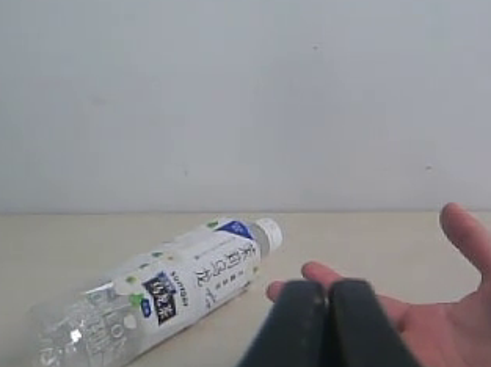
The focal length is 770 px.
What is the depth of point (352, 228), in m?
0.715
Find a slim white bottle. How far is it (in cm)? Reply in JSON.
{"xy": [99, 325], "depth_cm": 50.7}
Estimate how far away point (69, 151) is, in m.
0.818
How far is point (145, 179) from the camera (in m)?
0.805
